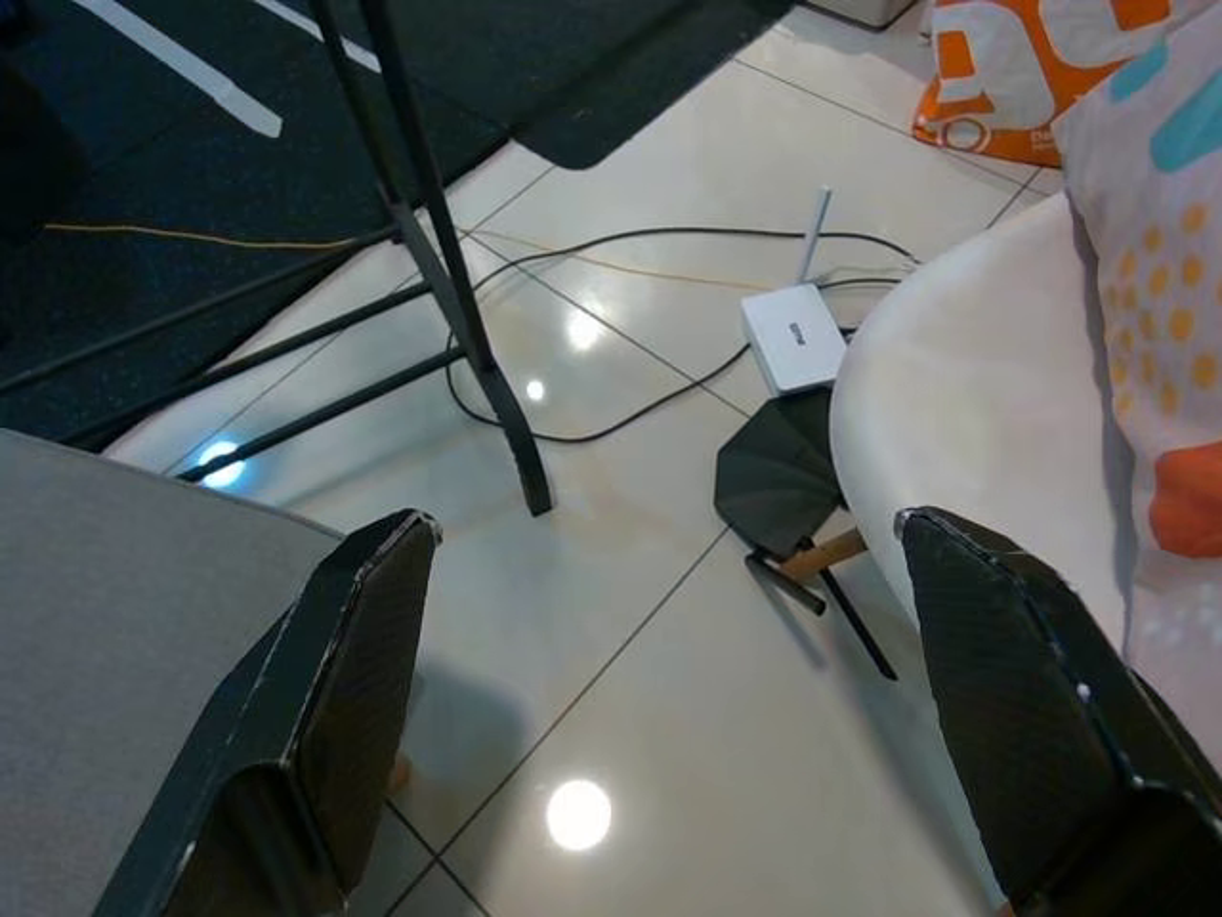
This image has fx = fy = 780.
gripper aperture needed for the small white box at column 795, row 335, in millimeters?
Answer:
104 mm.
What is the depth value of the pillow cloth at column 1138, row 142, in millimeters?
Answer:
451 mm.
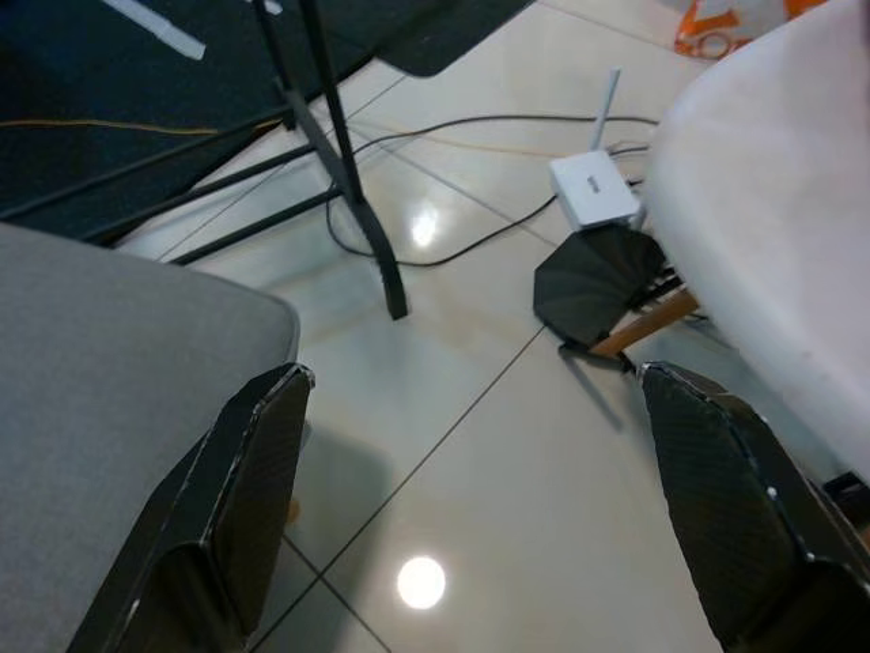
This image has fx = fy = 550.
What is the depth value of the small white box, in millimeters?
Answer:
895 mm.
